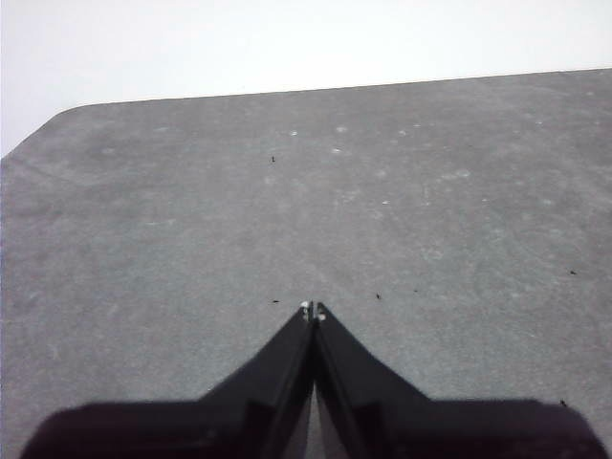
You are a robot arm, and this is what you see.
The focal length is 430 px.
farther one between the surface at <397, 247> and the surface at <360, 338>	The surface at <397, 247>
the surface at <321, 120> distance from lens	24.8 inches
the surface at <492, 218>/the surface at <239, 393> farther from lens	The surface at <492, 218>
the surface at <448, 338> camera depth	11.0 inches
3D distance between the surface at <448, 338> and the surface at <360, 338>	2.2 inches
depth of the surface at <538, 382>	9.8 inches
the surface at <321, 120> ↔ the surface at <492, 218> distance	12.5 inches
